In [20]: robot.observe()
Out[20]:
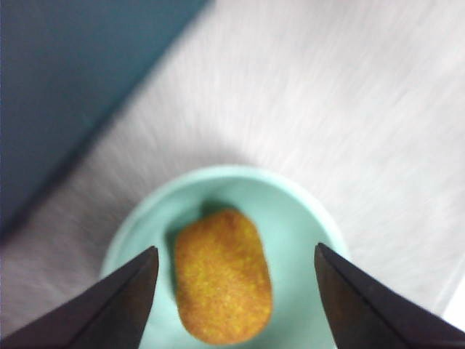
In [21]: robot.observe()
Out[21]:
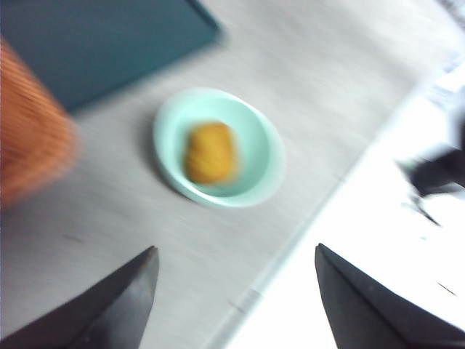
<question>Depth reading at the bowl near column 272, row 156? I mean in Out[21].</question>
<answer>13.4 inches.</answer>
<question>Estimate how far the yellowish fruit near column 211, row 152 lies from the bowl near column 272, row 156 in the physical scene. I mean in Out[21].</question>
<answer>2.6 inches.</answer>
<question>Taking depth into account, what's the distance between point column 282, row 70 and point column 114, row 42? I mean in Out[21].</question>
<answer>9.0 inches.</answer>
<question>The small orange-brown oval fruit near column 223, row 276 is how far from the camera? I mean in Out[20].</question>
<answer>6.5 inches.</answer>
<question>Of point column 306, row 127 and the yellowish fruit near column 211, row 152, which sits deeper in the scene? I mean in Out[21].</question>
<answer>Point column 306, row 127.</answer>
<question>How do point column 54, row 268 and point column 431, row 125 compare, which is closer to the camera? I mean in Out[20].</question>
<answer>Point column 54, row 268.</answer>
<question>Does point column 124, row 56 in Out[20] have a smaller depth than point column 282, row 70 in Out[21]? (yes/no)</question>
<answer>Yes.</answer>
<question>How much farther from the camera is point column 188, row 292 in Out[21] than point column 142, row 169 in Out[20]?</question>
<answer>3.5 inches.</answer>
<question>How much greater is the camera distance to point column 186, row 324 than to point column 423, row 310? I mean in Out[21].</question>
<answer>8.3 inches.</answer>
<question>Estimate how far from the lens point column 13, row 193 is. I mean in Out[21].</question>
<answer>8.7 inches.</answer>
